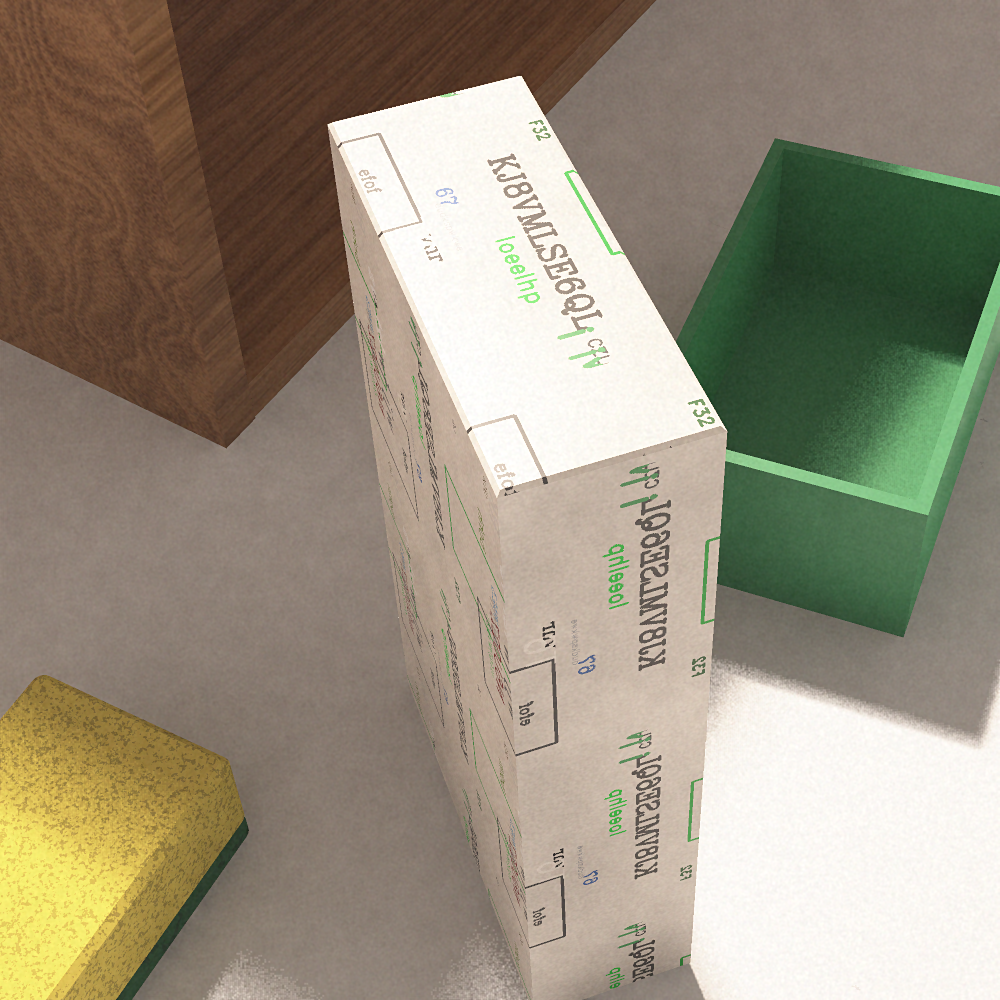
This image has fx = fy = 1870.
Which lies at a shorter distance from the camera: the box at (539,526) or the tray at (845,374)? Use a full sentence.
In this photo, of the box at (539,526) and the tray at (845,374), the one closer to the camera is the box.
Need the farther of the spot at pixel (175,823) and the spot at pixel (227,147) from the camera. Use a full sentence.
For the spot at pixel (175,823) versus the spot at pixel (227,147), the deeper object is the spot at pixel (227,147).
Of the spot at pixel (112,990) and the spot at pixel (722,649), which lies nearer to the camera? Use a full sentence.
Between the spot at pixel (112,990) and the spot at pixel (722,649), the one that comes first in depth is the spot at pixel (112,990).
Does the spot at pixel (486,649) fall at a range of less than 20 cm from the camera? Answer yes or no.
no
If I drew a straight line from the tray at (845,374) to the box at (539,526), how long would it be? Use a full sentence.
distance from the tray at (845,374) to the box at (539,526) is roughly 26.5 cm
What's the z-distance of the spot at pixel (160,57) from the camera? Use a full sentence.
In this image, the depth of the spot at pixel (160,57) is roughly 43.6 cm.
